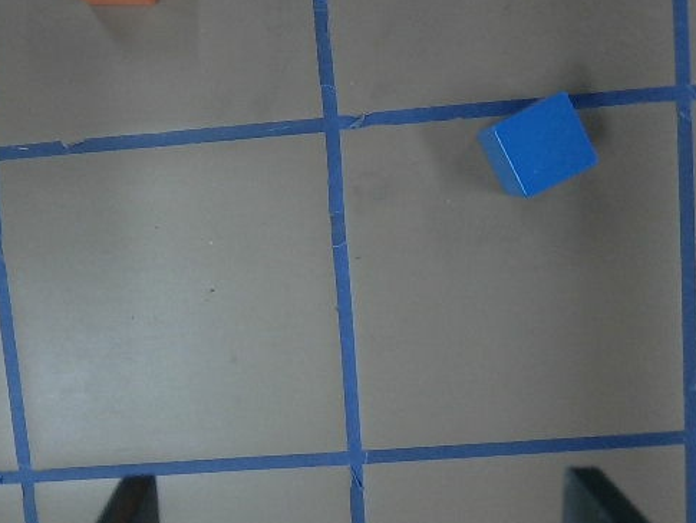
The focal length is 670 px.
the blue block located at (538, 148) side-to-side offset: right 12.7 cm
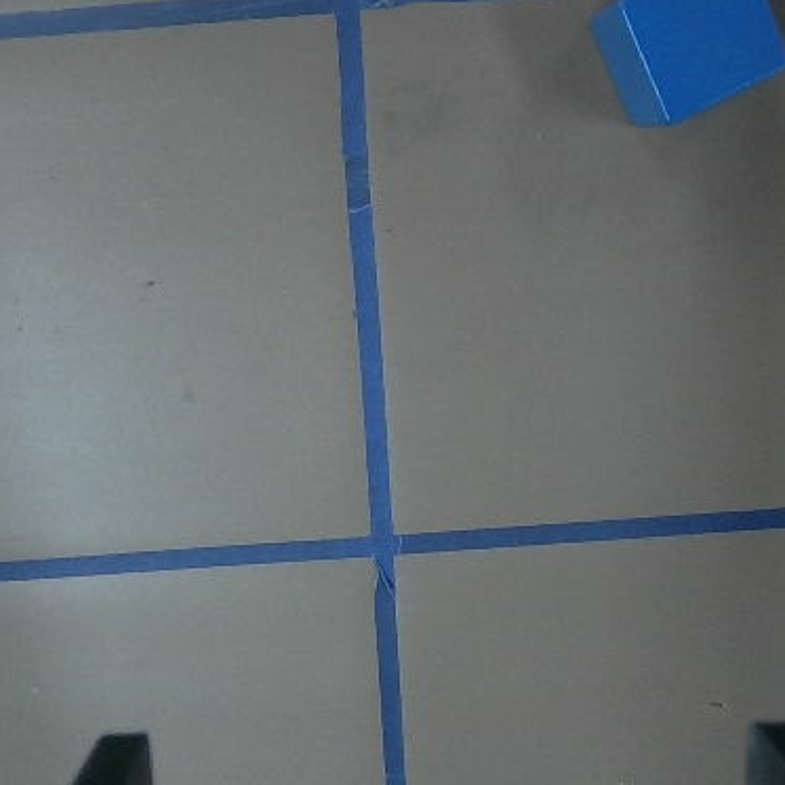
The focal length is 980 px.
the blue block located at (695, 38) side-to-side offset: right 10.4 cm
